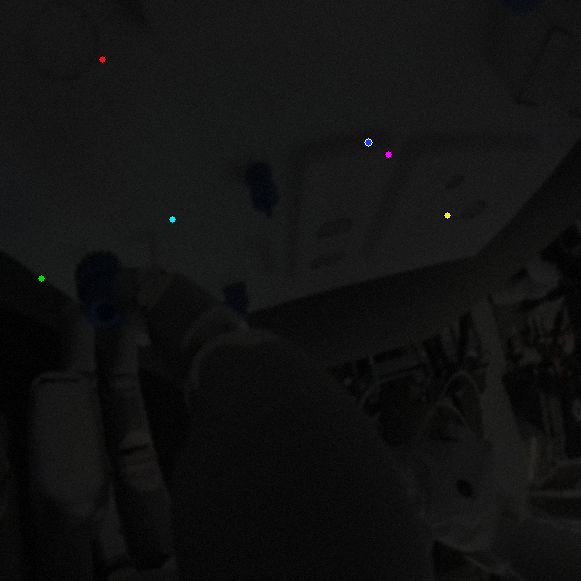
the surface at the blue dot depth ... 15.3 centimetres
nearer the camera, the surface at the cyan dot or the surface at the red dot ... The surface at the red dot
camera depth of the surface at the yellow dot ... 23.0 centimetres
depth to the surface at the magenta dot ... 16.2 centimetres
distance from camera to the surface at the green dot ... 14.7 centimetres
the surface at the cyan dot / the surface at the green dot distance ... 9.2 centimetres
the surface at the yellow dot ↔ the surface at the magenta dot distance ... 9.6 centimetres
